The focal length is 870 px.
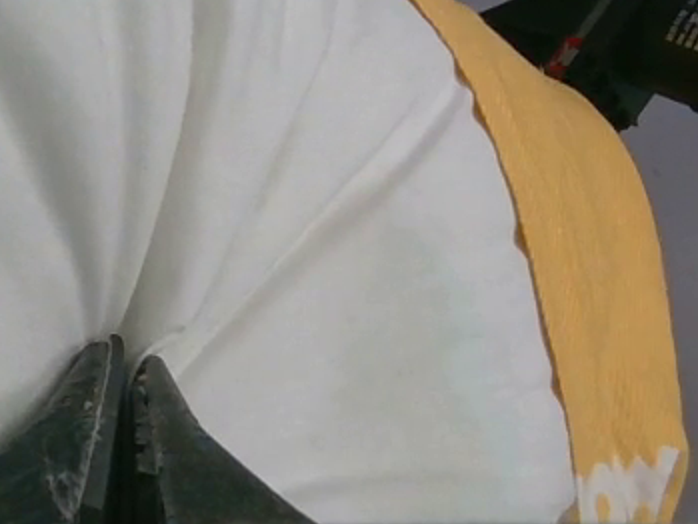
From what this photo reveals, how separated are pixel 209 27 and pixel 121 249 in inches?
2.09

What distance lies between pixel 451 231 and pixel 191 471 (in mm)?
143

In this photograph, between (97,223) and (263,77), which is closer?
(97,223)

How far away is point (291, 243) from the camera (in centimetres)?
18.1

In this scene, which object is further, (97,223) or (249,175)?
(249,175)

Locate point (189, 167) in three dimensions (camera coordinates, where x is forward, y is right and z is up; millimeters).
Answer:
(160, -30, 18)

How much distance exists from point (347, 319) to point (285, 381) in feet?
0.080

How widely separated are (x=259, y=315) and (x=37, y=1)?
0.238 ft

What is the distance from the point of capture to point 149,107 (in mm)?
151

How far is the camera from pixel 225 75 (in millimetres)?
169

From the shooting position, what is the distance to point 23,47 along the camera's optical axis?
0.433 feet

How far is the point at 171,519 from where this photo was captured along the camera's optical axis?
0.077m

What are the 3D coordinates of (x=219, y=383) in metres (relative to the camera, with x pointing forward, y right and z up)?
(0.159, -0.024, -0.022)

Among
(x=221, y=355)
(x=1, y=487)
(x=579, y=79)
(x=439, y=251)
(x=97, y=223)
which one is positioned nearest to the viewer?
(x=1, y=487)

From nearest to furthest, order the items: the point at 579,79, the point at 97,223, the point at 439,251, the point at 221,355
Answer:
the point at 97,223 < the point at 221,355 < the point at 439,251 < the point at 579,79

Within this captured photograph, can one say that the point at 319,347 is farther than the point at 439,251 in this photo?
No

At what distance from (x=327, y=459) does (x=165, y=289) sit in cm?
5.1

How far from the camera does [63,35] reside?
13.7cm

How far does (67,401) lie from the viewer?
113mm

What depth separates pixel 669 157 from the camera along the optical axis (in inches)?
32.56

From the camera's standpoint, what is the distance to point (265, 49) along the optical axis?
181 millimetres

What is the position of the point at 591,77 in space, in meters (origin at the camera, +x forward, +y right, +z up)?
(0.449, 0.111, 0.088)
